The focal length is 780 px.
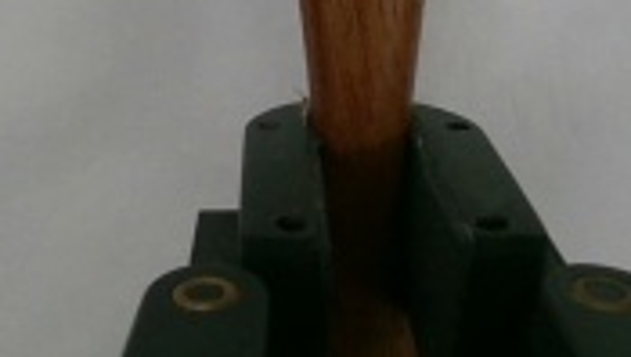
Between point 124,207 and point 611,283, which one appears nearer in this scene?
point 611,283

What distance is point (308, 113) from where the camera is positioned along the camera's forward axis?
10.5 centimetres

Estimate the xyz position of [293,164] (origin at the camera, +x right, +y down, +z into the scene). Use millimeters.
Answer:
(-3, -2, 91)

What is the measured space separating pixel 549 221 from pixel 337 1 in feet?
0.227

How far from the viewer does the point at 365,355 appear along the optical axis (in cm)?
10.0

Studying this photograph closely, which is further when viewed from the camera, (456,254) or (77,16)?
(77,16)

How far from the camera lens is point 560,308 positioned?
0.239ft

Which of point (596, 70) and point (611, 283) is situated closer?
point (611, 283)

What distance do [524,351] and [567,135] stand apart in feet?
0.223

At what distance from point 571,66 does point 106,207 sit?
8.5 cm

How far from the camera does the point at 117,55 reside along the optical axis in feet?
0.438

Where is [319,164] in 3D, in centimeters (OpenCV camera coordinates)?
(0.0, -0.2, 9.2)

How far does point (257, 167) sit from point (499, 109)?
0.063 meters

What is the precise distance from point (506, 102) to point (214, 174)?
0.173 feet

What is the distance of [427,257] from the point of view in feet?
0.294

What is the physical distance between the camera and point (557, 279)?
77 millimetres

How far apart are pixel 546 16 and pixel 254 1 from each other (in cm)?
5.2

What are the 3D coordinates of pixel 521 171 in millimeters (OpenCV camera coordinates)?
(36, -1, 139)

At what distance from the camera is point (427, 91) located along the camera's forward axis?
0.452 ft

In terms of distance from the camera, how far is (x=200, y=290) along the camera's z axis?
0.074m

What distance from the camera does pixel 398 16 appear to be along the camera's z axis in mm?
91
